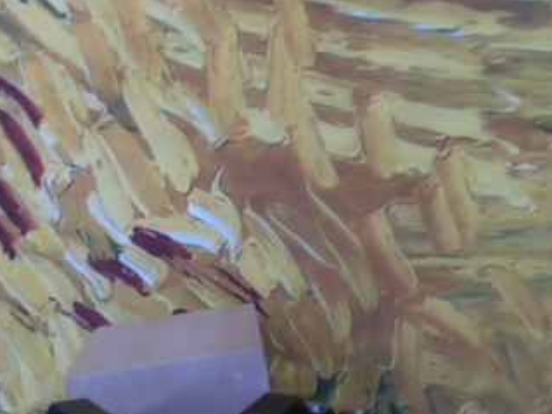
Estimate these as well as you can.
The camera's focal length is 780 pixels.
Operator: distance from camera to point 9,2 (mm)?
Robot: 294
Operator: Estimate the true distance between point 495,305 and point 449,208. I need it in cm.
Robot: 4.2
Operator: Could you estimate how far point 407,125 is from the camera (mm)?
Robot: 311
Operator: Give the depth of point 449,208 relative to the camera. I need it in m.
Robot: 0.315
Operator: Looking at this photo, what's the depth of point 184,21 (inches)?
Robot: 11.8
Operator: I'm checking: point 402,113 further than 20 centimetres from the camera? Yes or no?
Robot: Yes
